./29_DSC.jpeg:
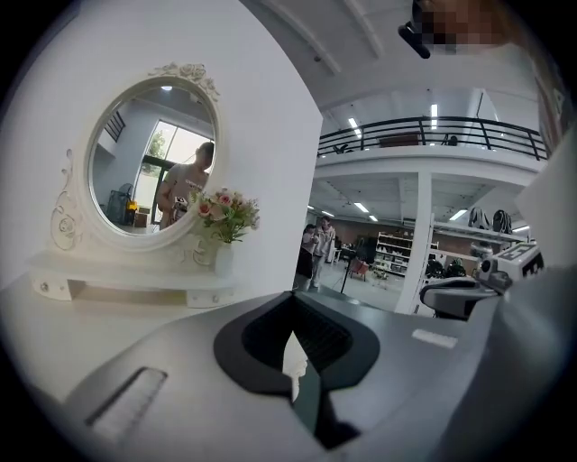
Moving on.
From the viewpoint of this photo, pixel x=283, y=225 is 31.1in away.
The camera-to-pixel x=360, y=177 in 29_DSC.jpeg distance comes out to 103.7in.
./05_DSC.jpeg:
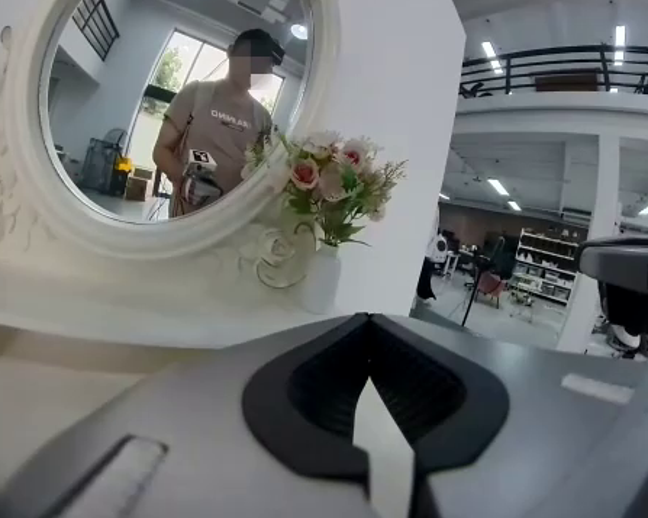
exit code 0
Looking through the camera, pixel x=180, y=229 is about 12.0in away.
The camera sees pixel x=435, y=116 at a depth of 23.4in.
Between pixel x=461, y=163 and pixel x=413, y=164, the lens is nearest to pixel x=413, y=164.
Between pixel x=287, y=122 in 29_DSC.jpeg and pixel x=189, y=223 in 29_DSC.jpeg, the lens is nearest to pixel x=189, y=223 in 29_DSC.jpeg.
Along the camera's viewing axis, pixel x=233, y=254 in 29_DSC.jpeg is 18.0in out.
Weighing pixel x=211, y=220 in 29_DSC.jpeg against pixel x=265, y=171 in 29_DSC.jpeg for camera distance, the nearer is pixel x=211, y=220 in 29_DSC.jpeg.
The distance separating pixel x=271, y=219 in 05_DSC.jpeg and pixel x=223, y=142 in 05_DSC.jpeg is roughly 5.9in.
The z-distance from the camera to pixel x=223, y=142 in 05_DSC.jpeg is 12.3in.
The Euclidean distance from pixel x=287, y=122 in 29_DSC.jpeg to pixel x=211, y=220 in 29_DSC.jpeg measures 27.8in.
